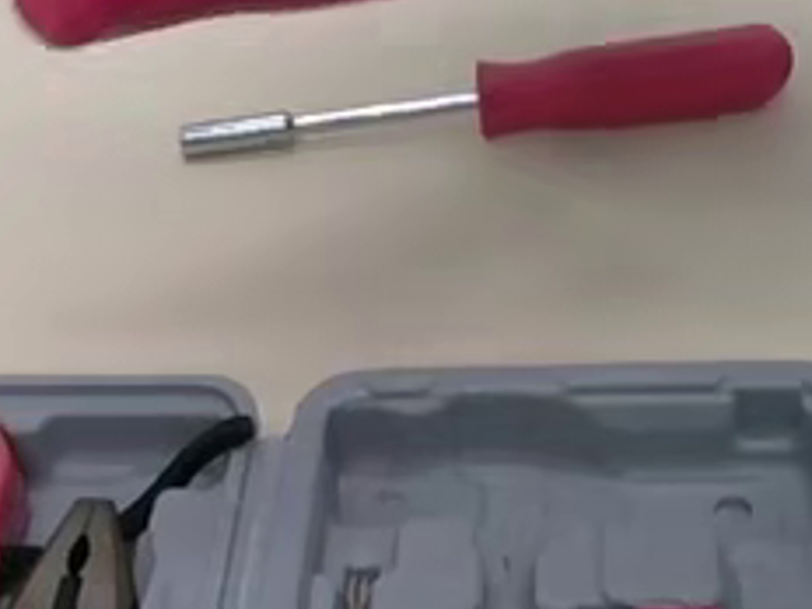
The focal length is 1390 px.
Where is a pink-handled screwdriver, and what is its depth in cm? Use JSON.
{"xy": [621, 78], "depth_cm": 38.0}
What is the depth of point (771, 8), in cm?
41.9
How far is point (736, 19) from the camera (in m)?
0.42
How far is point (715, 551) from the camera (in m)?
0.26
